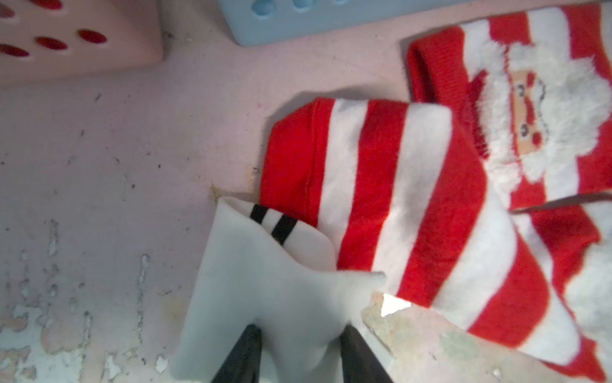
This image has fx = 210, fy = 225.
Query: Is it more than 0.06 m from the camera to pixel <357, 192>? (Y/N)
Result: Y
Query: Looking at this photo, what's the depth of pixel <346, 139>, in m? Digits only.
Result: 0.090
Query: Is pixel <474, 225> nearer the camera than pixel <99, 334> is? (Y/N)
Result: Y
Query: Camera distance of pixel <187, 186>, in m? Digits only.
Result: 0.100
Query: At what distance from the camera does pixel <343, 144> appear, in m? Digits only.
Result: 0.090
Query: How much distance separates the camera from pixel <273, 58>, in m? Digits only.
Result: 0.097
